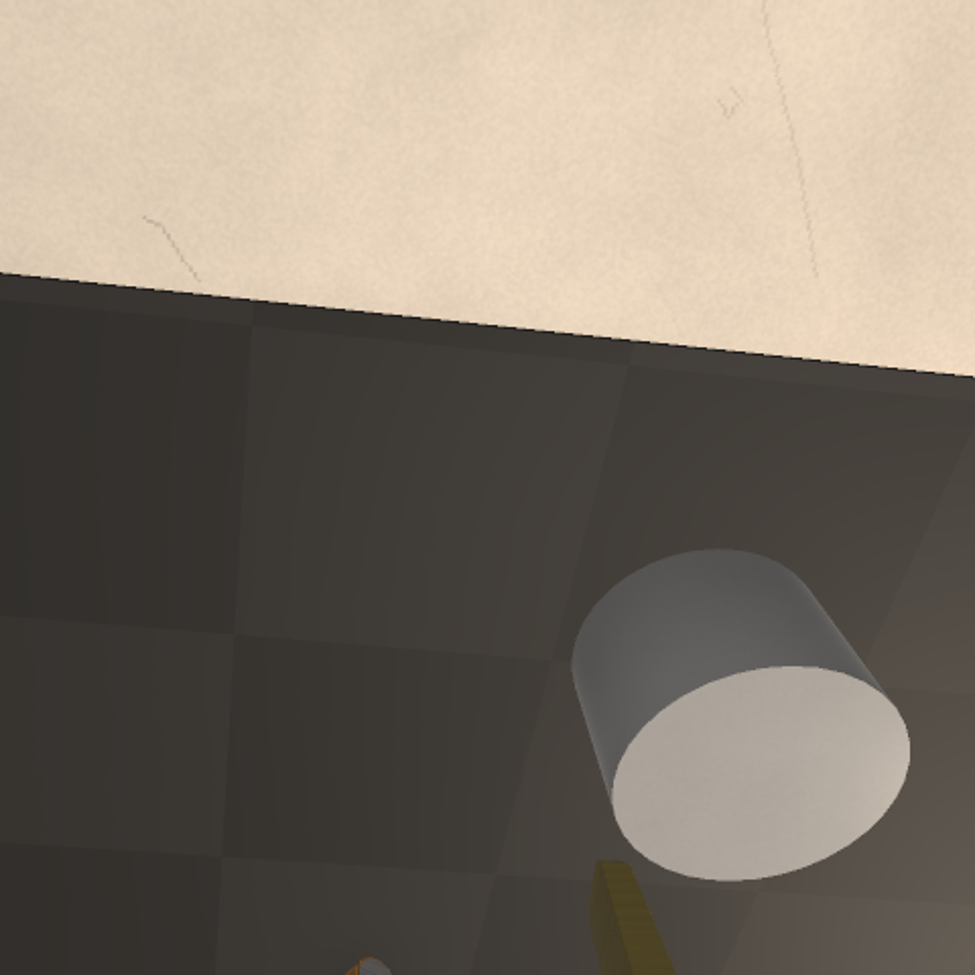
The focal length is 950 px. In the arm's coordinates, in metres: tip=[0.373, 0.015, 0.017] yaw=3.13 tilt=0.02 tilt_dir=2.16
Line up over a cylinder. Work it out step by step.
Cylinder: pixel (734, 718)
Where the gripper would land: (293, 644)
Gap right in the picture ≈ 0.063 m
Gap up in the picture ≈ 0.011 m (as if seen from straight overhead; perspective puts the point's pixel below the landing spot)
Picture right, in the arm's axes = (cos(yaw), sin(yaw)) = (cos(3.13), sin(3.13)) = (-1.000, 0.012)
Picture up, in the arm's axes = (-sin(yaw), cos(yaw)) = (-0.012, -1.000)
Move = gap right × picture right + gap up × picture up = 0.063 × (-1.000, 0.012) + 0.011 × (-0.012, -1.000) = (-0.063, -0.010) m
Target = tip + move = (0.373, 0.015) + (-0.063, -0.010) = (0.310, 0.005) m
Distance to move = √((-0.063)² + (-0.010)²) = 0.064 m
Lined up before the move (within 0.02 m)? 0.064 ≥ 0.02, so no
